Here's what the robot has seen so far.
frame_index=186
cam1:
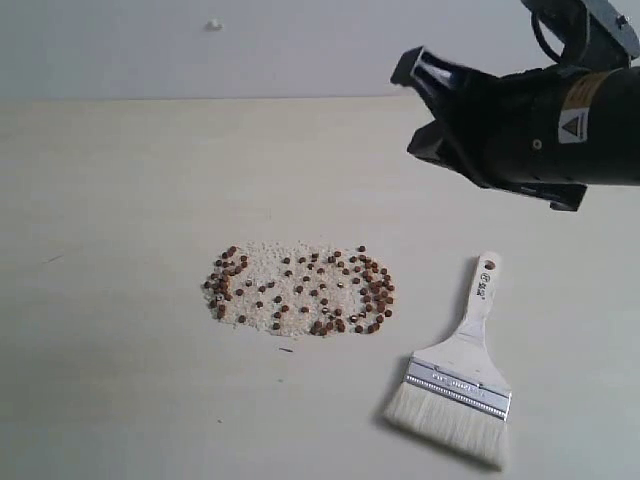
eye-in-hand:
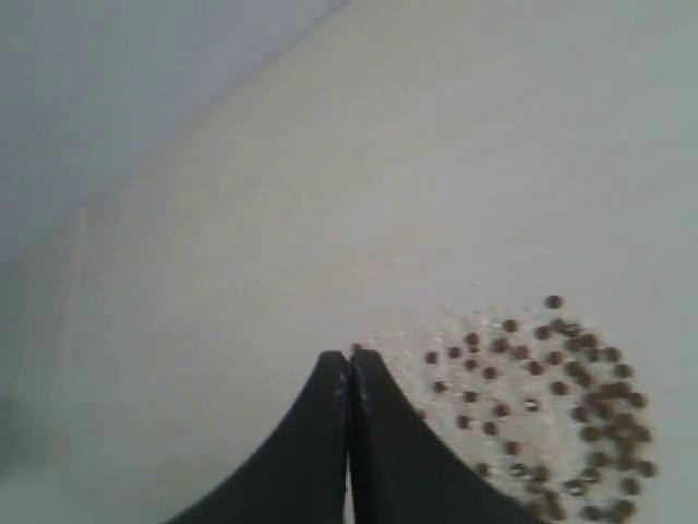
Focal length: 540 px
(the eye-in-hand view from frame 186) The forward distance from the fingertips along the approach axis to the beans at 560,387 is 151 millimeters.
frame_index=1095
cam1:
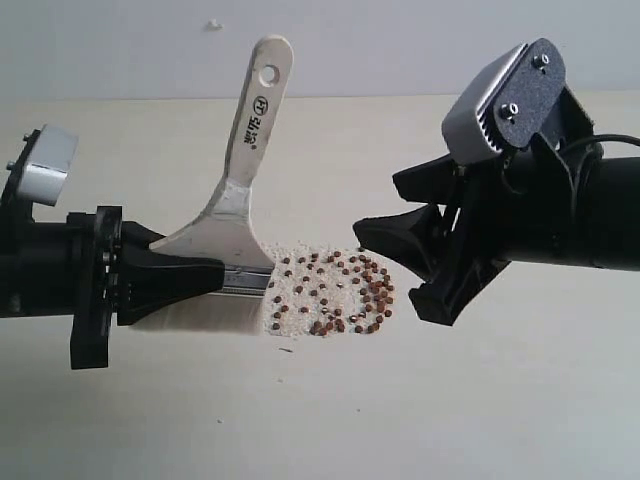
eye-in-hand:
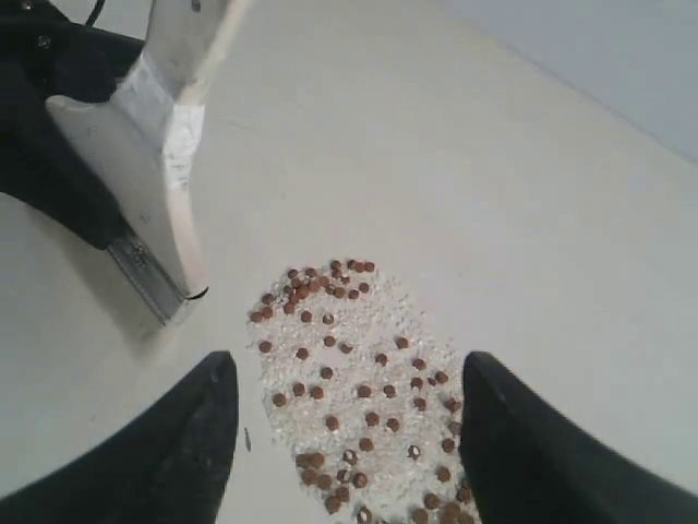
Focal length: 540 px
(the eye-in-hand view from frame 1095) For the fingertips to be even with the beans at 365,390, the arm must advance 180 millimeters.
